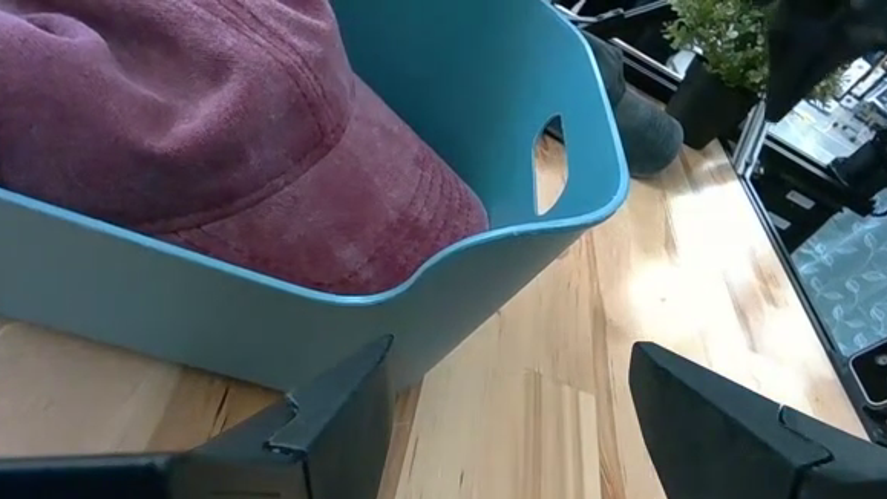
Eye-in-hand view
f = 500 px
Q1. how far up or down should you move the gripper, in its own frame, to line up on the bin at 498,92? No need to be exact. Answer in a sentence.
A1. In the gripper's own frame, the vertical correction needed to align with the bin at 498,92 is 6 centimeters up.

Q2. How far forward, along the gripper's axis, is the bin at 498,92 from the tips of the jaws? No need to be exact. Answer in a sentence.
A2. The bin at 498,92 lies ahead of the gripper tips, along the gripper axis, by 15 centimeters.

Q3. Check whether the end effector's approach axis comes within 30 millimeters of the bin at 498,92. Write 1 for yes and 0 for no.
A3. 0

